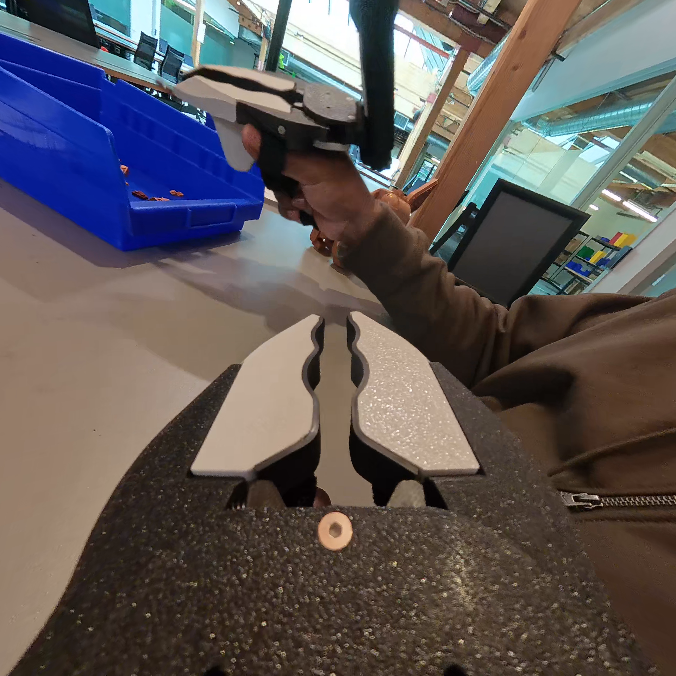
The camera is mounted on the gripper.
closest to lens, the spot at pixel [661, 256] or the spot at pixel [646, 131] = The spot at pixel [661, 256]
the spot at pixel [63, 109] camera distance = 21.0 cm
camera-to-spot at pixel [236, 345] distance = 23.8 cm
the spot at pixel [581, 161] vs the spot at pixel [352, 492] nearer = The spot at pixel [352, 492]
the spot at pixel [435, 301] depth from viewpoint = 32.8 cm
